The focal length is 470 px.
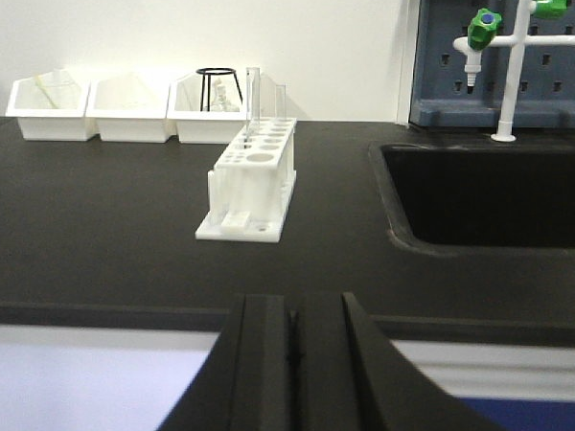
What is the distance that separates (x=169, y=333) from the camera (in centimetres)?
45.1

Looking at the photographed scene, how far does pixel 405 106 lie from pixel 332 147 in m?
0.269

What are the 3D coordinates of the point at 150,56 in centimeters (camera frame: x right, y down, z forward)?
(-31.5, -36.8, 109.7)

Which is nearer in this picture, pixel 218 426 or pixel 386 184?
pixel 218 426

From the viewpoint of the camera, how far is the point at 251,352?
0.317 feet

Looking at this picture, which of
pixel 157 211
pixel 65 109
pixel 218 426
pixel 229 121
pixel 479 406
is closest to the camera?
pixel 218 426

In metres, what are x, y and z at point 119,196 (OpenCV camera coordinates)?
(-0.241, -0.027, 0.687)

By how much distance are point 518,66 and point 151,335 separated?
31.83 inches

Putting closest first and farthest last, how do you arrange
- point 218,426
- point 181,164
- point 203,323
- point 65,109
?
point 218,426 → point 203,323 → point 181,164 → point 65,109

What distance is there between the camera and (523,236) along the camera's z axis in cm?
94.7

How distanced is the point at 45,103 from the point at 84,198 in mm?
444

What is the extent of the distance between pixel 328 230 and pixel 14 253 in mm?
357

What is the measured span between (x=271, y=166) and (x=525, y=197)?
0.621m

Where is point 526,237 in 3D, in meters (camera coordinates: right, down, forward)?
(0.475, 0.043, 0.949)

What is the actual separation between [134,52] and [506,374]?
3.282 ft

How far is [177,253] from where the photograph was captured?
1.746 feet

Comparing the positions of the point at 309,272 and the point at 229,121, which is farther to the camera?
the point at 229,121

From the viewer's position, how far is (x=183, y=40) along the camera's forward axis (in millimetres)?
1075

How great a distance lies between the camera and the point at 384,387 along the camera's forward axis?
0.082 m

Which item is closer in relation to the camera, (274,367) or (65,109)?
(274,367)

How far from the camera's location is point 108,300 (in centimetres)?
45.4

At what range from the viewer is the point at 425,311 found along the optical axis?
43.4cm

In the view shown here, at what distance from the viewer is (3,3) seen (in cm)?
107.7
